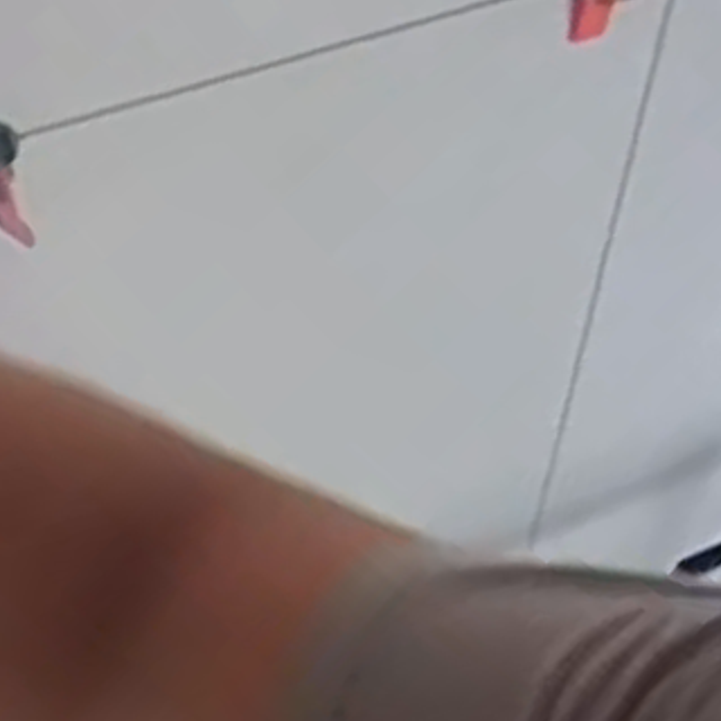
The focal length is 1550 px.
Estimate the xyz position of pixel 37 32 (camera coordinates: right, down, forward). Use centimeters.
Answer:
(-25.2, -25.5, 119.7)

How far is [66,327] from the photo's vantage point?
1266 millimetres

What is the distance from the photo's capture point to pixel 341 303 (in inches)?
47.85

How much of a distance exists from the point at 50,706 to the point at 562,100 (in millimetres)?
652

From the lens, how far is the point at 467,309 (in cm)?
119.0

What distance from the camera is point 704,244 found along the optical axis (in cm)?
118.7

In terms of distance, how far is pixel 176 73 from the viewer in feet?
3.802

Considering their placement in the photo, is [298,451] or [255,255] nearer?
[255,255]

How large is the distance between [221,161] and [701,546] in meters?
0.656

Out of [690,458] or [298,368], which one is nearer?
[298,368]

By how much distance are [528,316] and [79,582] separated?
83.5 centimetres

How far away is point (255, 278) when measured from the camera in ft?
4.004

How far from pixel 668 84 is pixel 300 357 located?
411 mm

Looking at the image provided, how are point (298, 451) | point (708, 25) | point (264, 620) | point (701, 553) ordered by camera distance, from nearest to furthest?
point (264, 620), point (708, 25), point (298, 451), point (701, 553)

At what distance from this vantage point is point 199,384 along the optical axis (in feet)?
4.265

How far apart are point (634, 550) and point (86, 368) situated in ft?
1.819

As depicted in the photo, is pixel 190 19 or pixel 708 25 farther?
pixel 190 19

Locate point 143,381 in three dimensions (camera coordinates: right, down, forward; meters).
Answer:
(-0.179, 0.017, 1.291)

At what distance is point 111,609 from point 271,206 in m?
0.806

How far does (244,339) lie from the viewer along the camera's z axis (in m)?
1.262

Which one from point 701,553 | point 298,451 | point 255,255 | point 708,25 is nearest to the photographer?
point 708,25

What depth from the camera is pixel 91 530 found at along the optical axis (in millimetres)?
369

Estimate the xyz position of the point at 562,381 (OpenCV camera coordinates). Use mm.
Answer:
(160, 17, 1235)
